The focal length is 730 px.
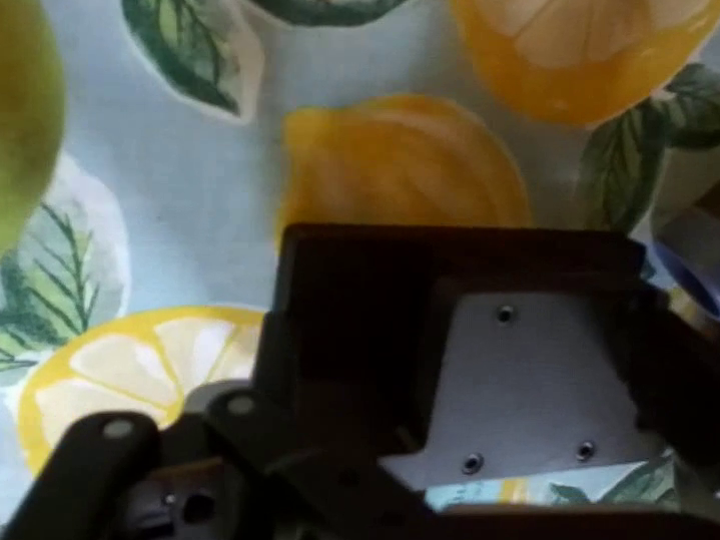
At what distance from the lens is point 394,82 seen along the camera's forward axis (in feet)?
0.539

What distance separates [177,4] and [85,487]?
0.091 meters

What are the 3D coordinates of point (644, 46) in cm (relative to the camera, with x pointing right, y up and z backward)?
(7.0, 5.5, -18.2)

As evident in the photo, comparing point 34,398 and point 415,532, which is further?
point 34,398

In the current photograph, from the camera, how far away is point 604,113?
188mm

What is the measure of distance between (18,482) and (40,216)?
0.244 feet

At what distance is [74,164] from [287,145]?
4.5cm

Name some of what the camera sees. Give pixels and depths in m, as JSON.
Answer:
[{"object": "grey-plated black block", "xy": [539, 380], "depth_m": 0.157}]

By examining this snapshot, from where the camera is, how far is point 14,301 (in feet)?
0.520

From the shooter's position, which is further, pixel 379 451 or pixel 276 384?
pixel 379 451

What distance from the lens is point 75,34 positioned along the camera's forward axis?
0.136 metres

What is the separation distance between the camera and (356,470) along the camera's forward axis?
9.5 cm

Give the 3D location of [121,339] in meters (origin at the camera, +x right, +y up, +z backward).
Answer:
(-0.057, -0.016, -0.173)

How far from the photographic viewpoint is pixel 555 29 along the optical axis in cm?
17.1

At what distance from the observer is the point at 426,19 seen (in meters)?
0.159

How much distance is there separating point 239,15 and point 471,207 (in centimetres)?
7.7

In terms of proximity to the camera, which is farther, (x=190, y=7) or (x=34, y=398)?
(x=34, y=398)

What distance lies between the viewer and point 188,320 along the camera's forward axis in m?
0.177
